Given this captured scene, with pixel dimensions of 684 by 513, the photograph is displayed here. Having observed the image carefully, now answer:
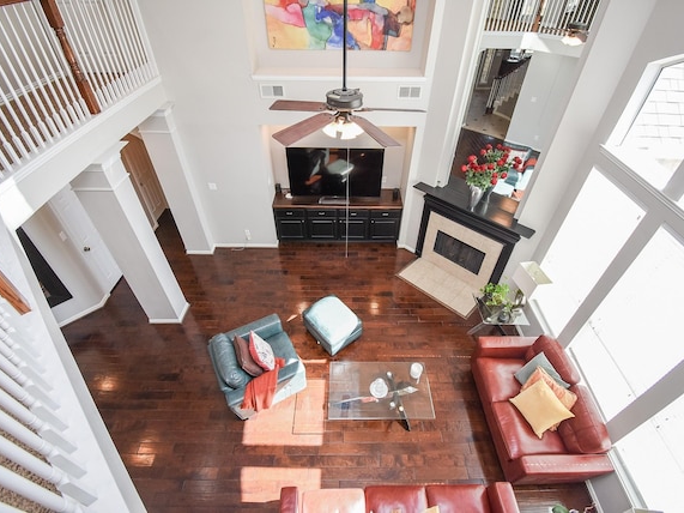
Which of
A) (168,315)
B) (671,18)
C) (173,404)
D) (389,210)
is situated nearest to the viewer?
(671,18)

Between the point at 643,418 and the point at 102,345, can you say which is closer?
the point at 643,418

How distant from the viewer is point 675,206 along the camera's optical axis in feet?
8.95

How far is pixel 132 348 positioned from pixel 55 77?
336 cm

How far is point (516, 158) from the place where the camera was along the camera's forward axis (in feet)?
15.3

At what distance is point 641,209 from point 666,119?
78 centimetres

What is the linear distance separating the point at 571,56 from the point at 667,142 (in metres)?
5.05

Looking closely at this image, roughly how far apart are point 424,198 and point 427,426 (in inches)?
130

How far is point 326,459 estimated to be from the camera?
12.4 ft

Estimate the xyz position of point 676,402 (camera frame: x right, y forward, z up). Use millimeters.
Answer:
(2629, 2736, -1145)

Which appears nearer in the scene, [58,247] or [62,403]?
[62,403]

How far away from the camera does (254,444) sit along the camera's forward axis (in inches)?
154

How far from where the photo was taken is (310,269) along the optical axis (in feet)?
20.1

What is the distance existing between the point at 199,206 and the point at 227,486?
4.11m

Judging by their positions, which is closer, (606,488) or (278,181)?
(606,488)

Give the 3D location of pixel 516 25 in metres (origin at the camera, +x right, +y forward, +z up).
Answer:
(3.16, 6.34, 4.17)

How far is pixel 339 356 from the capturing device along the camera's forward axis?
15.6 ft

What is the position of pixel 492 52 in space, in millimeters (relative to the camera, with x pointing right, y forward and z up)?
(4035, 9386, 5456)

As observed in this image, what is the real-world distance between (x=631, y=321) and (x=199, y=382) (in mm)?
4752

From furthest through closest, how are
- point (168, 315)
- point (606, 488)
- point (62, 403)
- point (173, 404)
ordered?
point (168, 315), point (173, 404), point (606, 488), point (62, 403)

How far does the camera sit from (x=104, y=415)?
13.7 feet

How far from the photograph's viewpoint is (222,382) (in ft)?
12.7

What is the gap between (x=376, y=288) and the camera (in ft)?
18.9
